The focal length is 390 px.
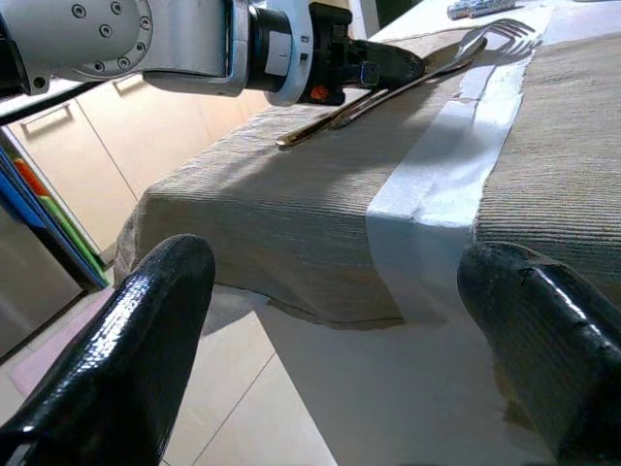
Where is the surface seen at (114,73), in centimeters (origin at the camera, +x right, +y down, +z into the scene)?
(-9.4, -7.6, 18.8)

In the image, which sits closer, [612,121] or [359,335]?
[612,121]

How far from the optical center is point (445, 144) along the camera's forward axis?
195 mm

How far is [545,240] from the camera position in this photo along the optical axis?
5.02 inches

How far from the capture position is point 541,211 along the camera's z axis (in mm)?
133

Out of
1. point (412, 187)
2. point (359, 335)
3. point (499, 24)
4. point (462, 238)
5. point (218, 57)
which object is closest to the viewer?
point (462, 238)

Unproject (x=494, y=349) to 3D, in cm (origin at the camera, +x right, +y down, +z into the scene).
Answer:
(4.2, 2.7, 8.8)

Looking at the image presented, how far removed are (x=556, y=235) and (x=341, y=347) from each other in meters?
0.19

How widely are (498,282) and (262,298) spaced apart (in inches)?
7.91

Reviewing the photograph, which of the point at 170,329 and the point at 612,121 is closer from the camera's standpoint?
the point at 170,329

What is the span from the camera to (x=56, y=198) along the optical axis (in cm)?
127.0

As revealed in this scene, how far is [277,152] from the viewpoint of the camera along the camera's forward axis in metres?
0.25

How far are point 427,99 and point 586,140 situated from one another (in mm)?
109

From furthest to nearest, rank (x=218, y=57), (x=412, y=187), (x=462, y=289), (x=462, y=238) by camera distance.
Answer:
(x=218, y=57), (x=412, y=187), (x=462, y=238), (x=462, y=289)

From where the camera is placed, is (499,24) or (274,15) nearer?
(274,15)

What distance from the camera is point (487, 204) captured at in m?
0.15

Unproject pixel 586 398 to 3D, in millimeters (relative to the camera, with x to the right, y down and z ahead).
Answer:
(43, 26, 60)

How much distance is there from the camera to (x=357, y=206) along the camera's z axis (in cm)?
17.4

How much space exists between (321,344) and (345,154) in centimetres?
15.1

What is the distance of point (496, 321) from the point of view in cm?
8.5

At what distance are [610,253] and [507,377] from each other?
0.07 m

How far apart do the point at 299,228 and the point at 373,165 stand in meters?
0.05

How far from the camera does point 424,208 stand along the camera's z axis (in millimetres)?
157
